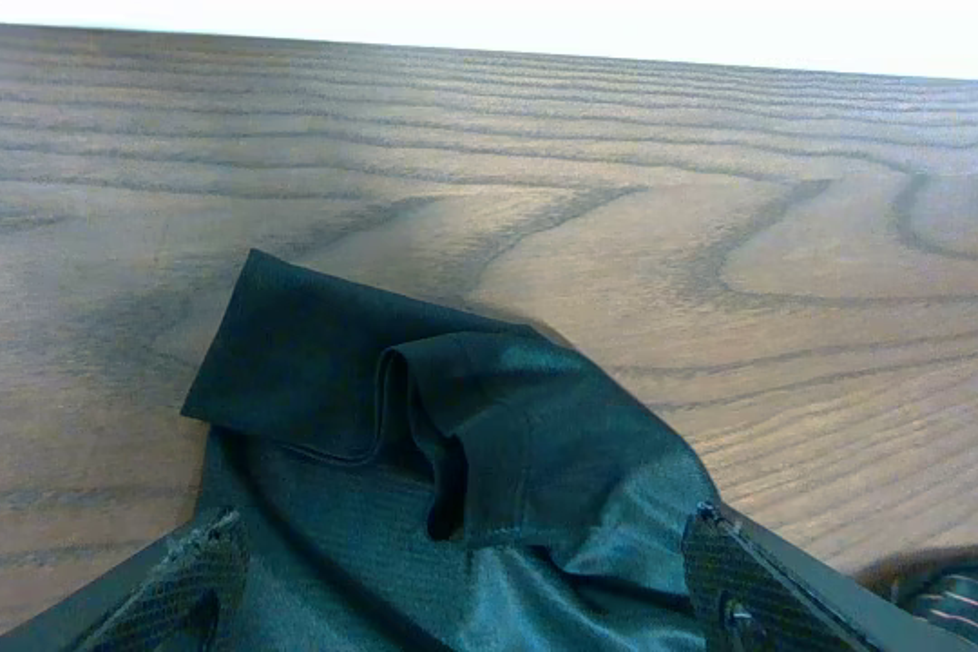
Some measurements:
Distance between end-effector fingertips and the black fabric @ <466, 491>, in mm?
about 52 millimetres

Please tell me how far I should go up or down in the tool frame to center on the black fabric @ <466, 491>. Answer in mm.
down 29 millimetres

